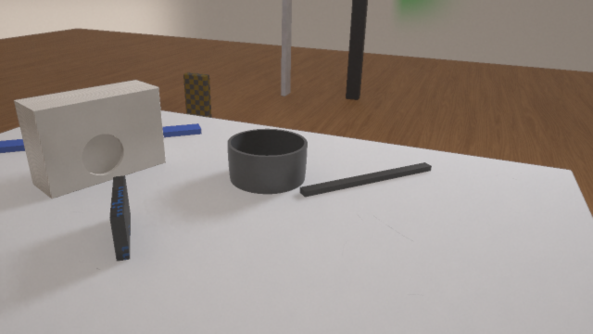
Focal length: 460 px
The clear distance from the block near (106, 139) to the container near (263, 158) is 2.4 inches.
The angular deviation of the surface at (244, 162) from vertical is 1°.
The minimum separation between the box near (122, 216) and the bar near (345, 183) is 4.8 inches.
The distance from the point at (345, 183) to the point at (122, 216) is 6.7 inches.
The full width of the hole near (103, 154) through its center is 1.3 inches.
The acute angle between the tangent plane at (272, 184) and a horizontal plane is 87°.
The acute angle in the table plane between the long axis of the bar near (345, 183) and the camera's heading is 63°.
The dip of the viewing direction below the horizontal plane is 24°.
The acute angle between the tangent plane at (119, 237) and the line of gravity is 0°.
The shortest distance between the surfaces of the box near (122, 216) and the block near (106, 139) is 2.2 inches.
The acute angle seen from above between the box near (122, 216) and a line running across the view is 72°.
